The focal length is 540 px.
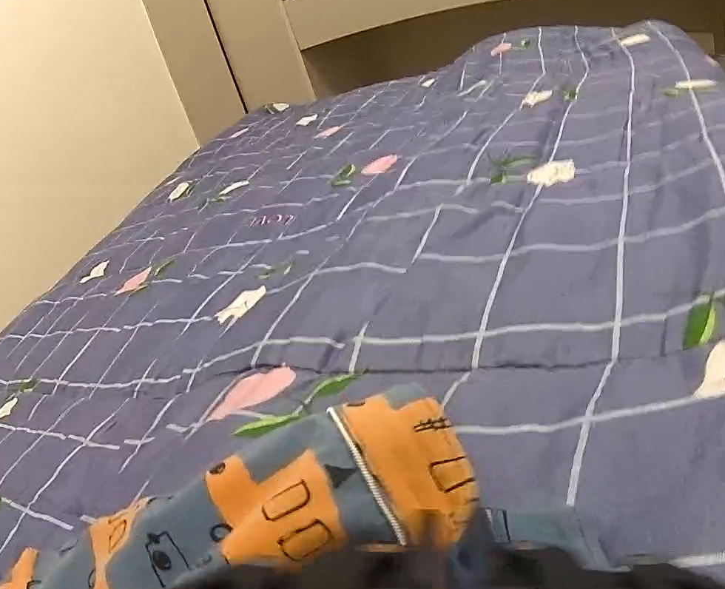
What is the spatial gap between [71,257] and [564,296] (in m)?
1.602

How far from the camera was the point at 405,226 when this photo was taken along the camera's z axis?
15.15 inches

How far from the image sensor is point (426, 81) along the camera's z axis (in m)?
1.008

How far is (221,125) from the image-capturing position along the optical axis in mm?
1908

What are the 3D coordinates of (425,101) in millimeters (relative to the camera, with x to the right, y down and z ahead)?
(89, -308, 828)

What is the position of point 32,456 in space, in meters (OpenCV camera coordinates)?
(-0.254, 0.107, 0.348)

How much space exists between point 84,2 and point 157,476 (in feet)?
6.131

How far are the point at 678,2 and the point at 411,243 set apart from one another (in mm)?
1422

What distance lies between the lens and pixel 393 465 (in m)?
0.146

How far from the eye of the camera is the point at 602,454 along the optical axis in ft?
0.573

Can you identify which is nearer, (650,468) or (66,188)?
(650,468)

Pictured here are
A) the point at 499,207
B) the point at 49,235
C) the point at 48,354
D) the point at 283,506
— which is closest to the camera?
the point at 283,506

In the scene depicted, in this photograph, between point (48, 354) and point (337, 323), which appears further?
point (48, 354)

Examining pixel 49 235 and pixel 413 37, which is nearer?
pixel 49 235

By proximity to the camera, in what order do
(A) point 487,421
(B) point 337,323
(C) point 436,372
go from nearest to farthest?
1. (A) point 487,421
2. (C) point 436,372
3. (B) point 337,323

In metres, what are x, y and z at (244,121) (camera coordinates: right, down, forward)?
(-0.287, -0.415, 1.248)

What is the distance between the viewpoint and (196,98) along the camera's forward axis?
1.881m

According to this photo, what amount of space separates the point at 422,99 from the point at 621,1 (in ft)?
2.997

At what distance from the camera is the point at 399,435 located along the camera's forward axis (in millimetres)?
151

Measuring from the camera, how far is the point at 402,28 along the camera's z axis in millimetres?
1636

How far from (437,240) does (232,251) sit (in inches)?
9.69

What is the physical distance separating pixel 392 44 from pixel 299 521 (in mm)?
1791

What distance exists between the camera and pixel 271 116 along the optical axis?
1.216 m
